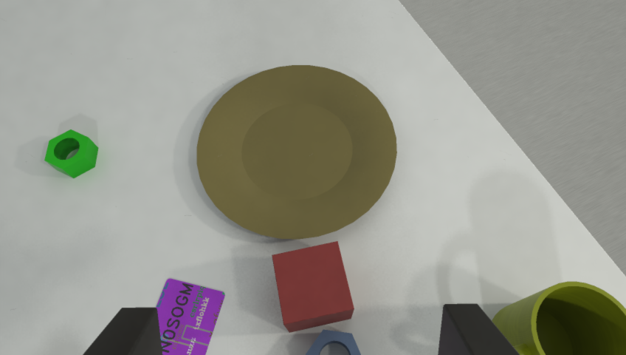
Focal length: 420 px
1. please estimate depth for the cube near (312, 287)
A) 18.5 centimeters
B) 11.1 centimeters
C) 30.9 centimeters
C) 30.9 centimeters
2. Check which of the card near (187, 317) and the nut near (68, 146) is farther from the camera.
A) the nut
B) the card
A) the nut
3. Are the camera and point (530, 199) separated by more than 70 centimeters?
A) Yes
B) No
B) No
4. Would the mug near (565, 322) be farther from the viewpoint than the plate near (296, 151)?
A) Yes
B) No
B) No
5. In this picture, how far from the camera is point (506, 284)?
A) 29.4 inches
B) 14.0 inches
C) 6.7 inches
B) 14.0 inches
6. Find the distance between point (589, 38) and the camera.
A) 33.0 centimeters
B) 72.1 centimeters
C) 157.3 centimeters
C) 157.3 centimeters
